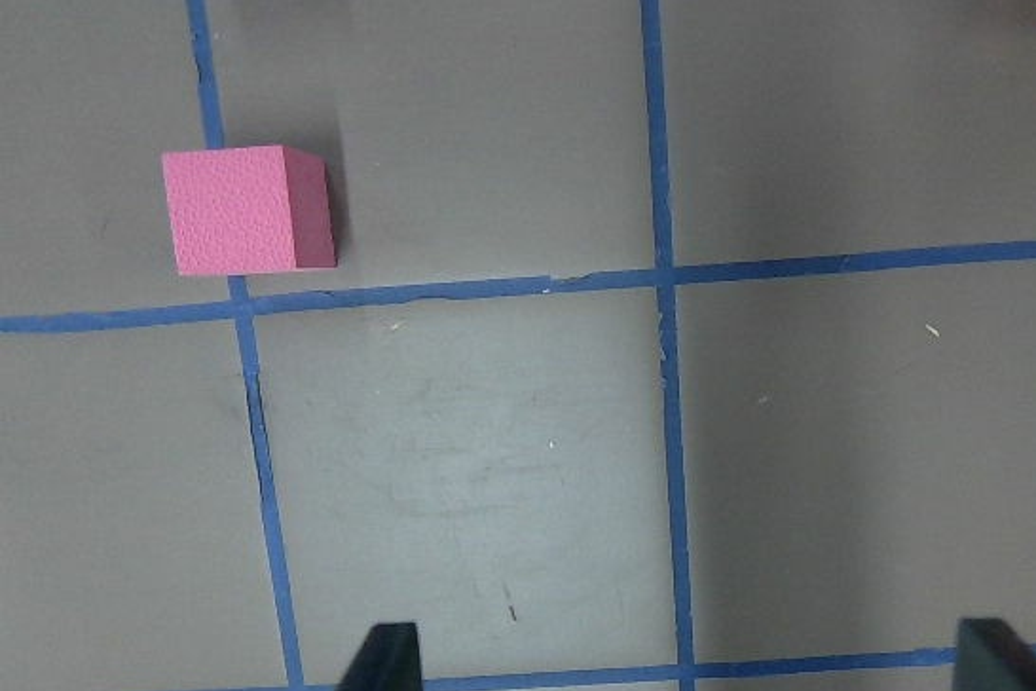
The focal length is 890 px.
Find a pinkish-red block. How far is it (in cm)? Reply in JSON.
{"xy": [247, 207], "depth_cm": 43.3}
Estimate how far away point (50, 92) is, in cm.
48.1
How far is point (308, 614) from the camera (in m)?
0.54
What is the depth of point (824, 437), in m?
0.51
